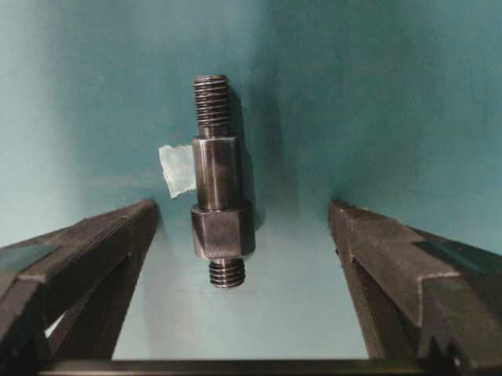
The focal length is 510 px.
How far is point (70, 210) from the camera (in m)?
0.166
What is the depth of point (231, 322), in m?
0.179
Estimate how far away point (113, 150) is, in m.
0.161
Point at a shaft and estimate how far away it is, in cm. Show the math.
Pixel: (218, 174)
Opposite edges: (210, 76), (227, 287)
Size in pixels = √((227 - 210)² + (287 - 76)²) = 212 px
Actual size ≈ 6.5 cm
Distance from the camera = focal length × actual size / size in pixels = 510 × 6.5 / 212 = 15.6 cm
